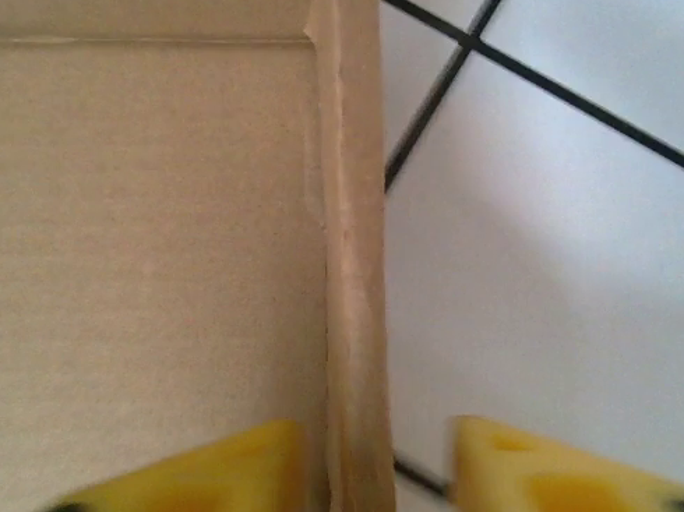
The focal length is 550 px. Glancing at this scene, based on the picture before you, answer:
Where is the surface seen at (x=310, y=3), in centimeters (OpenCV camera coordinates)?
(-0.7, -5.4, 11.7)

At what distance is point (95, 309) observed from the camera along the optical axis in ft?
0.406

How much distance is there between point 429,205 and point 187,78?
0.211 feet

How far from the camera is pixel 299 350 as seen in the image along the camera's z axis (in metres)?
0.123

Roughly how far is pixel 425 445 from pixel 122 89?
0.107 m

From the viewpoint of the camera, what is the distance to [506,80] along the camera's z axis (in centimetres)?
14.0

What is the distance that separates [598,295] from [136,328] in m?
0.107

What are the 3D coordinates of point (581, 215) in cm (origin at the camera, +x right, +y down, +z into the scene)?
(5.9, -1.0, 13.4)

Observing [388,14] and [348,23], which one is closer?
[348,23]

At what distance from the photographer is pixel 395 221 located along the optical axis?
0.132 m

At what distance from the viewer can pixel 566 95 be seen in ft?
0.457

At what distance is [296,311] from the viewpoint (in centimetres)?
12.5

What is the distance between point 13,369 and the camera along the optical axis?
0.399ft

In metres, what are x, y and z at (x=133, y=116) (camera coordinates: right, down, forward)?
(-0.048, -0.032, 0.128)

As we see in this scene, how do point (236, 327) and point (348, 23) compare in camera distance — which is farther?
point (236, 327)

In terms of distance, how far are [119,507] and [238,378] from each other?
0.056 m

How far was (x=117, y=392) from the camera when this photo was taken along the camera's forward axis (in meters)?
0.120

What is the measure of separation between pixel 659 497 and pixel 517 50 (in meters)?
0.114

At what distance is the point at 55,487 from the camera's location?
117 millimetres

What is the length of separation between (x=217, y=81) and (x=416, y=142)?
50 mm
